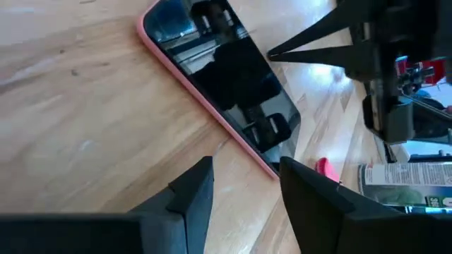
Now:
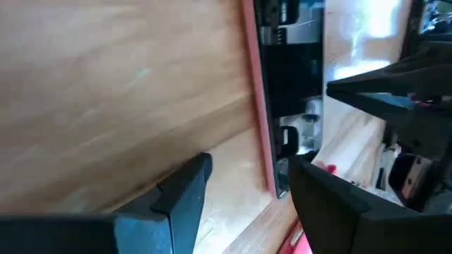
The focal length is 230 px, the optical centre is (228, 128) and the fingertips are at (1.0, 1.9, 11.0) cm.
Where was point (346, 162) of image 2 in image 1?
[339, 151]
